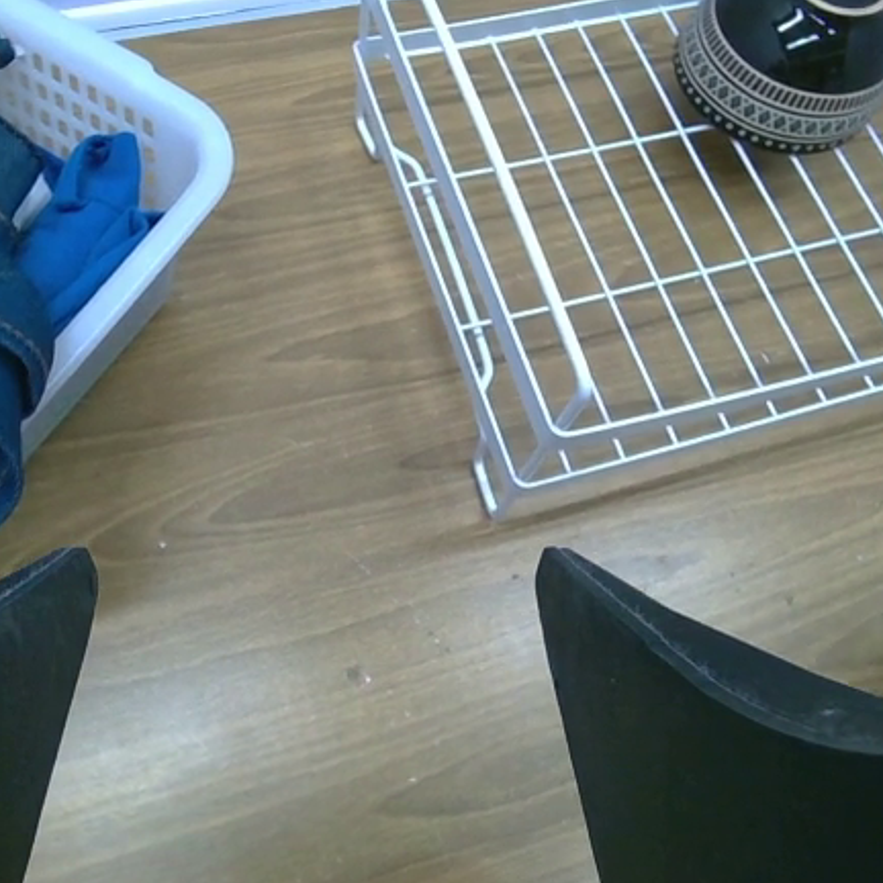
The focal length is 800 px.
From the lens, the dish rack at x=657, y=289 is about 44.3 centimeters away.
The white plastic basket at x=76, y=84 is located 30.1 centimeters from the end effector's fingertips.
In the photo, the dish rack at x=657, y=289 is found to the right of the gripper.
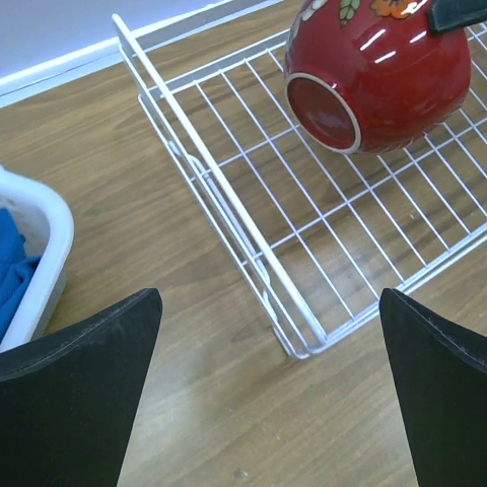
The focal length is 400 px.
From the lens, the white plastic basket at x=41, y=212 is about 25.5 centimeters away.
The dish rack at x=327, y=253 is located 23.1 centimeters from the end effector's fingertips.
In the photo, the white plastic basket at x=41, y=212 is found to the left of the gripper.
